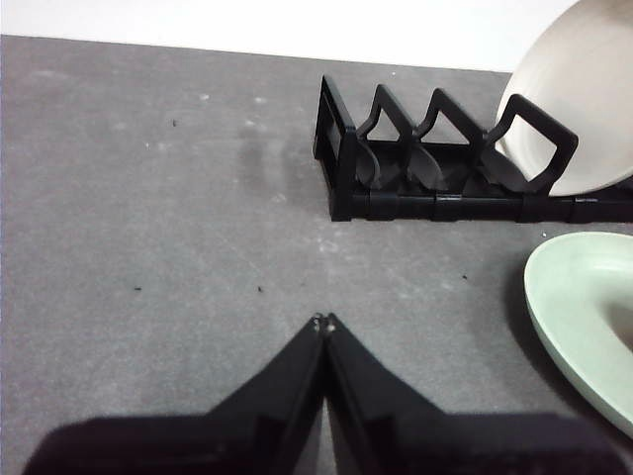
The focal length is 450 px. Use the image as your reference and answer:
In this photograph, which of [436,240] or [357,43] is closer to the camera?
[436,240]

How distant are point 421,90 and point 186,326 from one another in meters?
0.52

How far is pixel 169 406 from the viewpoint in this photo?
219 millimetres

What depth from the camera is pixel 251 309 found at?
0.28m

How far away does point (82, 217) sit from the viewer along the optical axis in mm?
326

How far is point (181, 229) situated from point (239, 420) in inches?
11.35

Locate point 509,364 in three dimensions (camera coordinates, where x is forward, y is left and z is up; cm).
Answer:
(26.3, -10.8, -7.4)

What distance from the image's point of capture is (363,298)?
293mm

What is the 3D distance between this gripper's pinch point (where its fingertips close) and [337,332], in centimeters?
1.8

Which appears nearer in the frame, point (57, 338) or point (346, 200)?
point (57, 338)

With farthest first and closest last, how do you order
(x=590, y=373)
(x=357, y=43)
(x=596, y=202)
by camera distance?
(x=357, y=43), (x=596, y=202), (x=590, y=373)

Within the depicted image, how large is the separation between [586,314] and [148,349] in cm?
27.4

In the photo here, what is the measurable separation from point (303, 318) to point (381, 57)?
59.0cm

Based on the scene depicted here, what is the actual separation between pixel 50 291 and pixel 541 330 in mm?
284

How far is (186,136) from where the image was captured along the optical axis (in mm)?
448

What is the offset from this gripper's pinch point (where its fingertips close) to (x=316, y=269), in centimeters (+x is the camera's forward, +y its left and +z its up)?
(17.8, 0.5, 0.5)

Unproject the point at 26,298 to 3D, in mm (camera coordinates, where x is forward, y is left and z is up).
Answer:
(261, 172, -35)

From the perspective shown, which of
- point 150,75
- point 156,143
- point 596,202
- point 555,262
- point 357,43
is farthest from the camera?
point 357,43

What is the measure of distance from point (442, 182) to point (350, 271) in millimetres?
125

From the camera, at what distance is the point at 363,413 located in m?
0.08

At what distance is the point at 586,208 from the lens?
1.291ft

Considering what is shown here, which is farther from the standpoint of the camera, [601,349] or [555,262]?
[555,262]

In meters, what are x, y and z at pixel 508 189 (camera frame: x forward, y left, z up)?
(0.401, -0.164, 0.043)

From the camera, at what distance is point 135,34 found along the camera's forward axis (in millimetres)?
661

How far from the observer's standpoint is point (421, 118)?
1.869 feet

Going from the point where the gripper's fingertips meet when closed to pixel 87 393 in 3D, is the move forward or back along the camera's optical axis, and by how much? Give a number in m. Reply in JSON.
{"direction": "forward", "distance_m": 0.086}

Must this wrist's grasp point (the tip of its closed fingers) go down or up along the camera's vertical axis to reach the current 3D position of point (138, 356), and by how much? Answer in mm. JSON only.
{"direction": "down", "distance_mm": 36}
